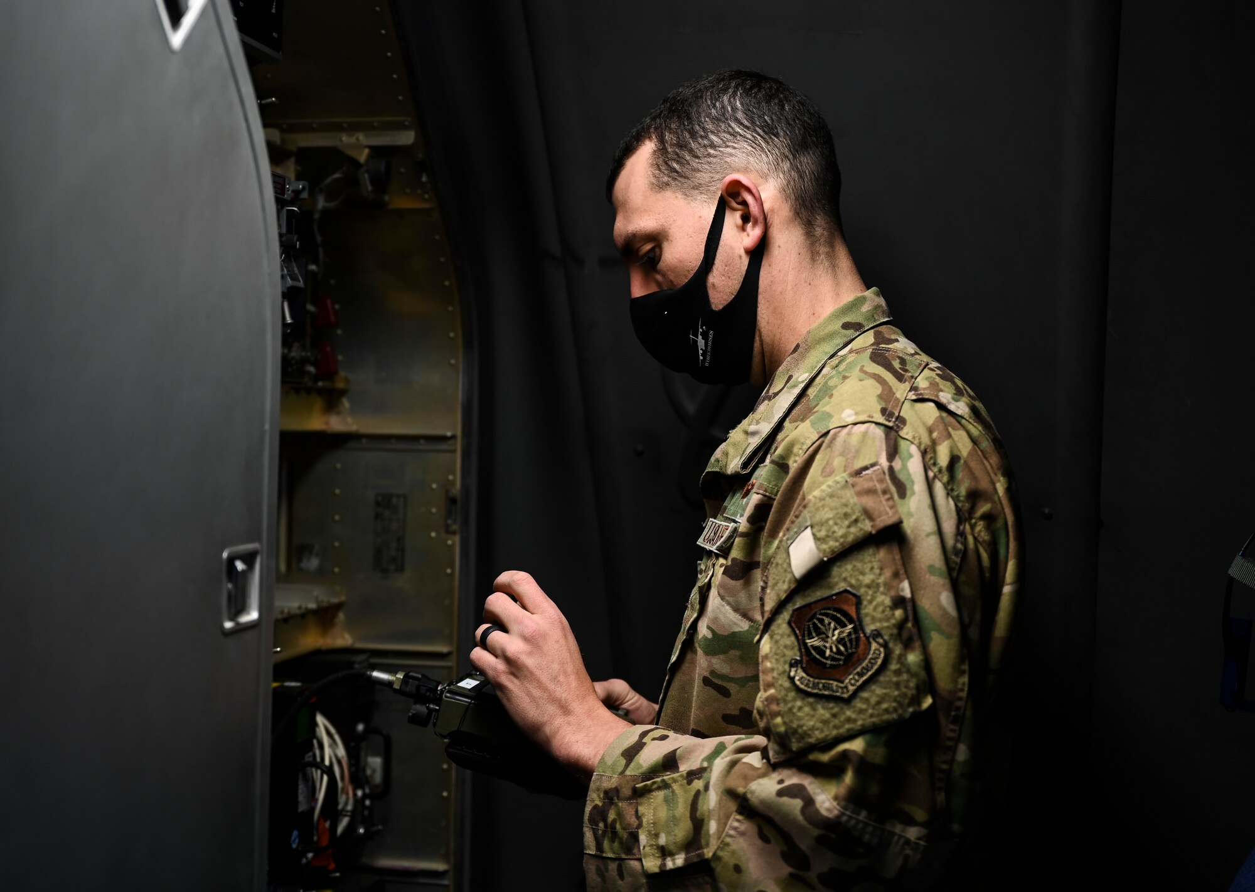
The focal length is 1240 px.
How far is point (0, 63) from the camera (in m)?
0.73
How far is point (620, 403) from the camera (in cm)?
141.2
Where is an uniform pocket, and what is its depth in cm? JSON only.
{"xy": [837, 618], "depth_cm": 79.9}
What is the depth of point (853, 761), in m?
0.78
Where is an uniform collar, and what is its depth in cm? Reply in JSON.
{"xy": [797, 377], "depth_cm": 96.0}
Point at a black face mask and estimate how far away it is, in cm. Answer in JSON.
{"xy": [701, 323], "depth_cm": 103.9}
